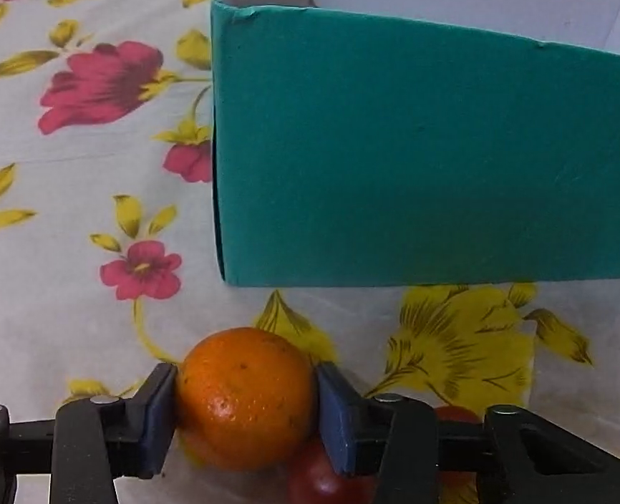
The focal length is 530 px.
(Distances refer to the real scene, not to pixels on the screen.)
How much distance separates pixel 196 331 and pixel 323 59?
104mm

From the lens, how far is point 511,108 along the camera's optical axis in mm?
132

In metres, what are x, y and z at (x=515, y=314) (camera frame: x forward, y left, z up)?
(0.195, -0.080, -0.024)

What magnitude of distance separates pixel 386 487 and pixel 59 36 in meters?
0.322

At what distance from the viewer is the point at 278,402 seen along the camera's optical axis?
4.87 inches

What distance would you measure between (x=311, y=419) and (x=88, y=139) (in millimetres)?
175

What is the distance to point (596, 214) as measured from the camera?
0.172 meters

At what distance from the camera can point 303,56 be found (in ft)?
0.386

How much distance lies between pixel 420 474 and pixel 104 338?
0.131 metres

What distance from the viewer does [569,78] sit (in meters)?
0.124

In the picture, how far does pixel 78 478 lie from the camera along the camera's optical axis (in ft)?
0.223

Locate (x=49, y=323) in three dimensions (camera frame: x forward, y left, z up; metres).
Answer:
(0.174, 0.092, -0.026)

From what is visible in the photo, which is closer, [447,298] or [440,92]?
[440,92]

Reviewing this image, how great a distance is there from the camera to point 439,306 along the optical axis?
0.640 feet

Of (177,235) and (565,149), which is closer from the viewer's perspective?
(565,149)

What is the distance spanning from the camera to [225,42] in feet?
0.376

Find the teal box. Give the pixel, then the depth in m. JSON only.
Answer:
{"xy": [456, 160], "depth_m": 0.146}

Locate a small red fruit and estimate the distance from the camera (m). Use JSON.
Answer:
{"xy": [316, 481], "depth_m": 0.124}

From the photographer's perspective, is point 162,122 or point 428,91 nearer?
point 428,91
